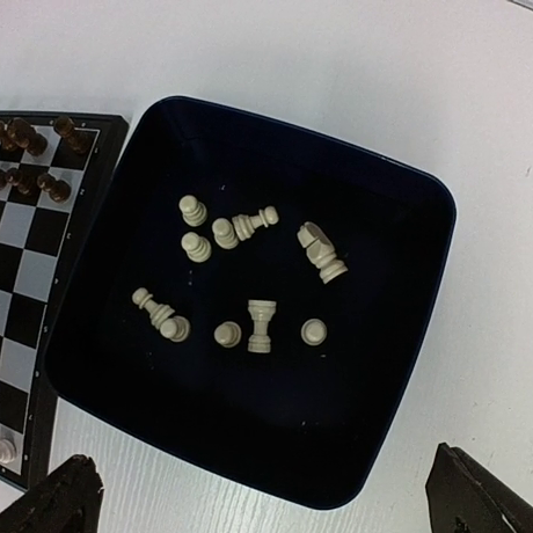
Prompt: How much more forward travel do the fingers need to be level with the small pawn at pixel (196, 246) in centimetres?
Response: 15.4 cm

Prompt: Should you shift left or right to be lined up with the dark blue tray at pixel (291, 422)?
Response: right

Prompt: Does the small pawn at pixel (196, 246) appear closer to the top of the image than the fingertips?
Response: yes

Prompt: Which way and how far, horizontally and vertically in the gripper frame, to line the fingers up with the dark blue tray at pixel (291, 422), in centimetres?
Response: 1.7 cm right, 9.5 cm down

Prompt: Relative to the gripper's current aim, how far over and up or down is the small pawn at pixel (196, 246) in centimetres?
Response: 3.8 cm left, 0.3 cm up

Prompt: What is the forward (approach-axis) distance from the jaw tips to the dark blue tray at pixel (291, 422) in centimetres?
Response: 11.0 cm

